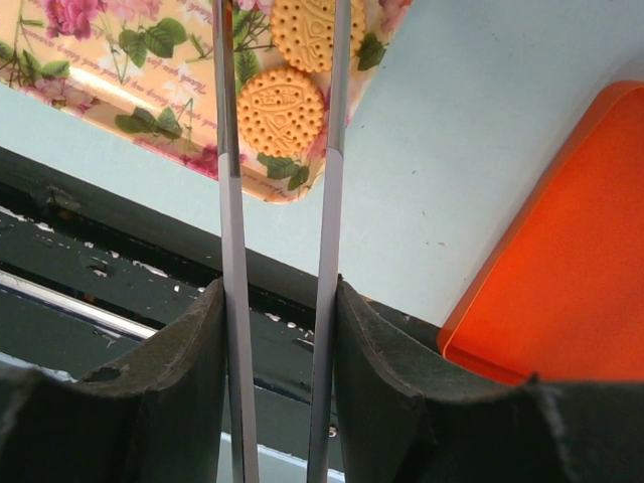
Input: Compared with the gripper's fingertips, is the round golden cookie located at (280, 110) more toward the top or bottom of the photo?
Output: The round golden cookie located at (280, 110) is nearer the top of the photo than the gripper's fingertips.
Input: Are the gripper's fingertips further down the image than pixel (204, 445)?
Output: No.
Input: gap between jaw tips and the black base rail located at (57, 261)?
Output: I'd put it at 21.1 cm.
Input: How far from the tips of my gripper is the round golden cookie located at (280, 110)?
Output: Around 12.1 cm to the round golden cookie located at (280, 110).
